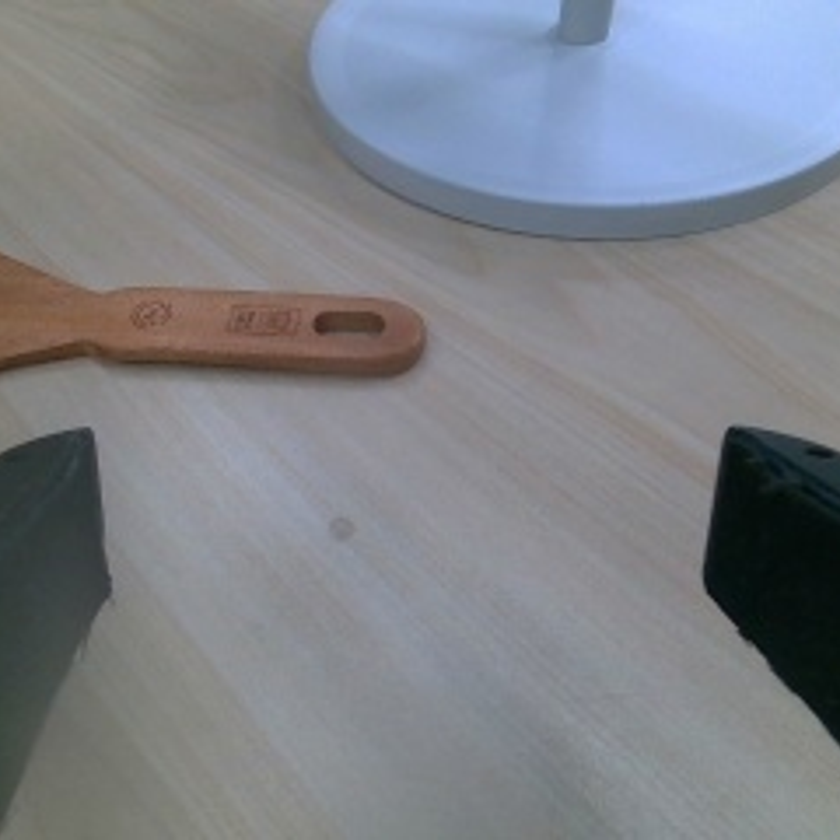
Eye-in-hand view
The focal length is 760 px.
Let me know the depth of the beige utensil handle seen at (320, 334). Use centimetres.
21.0

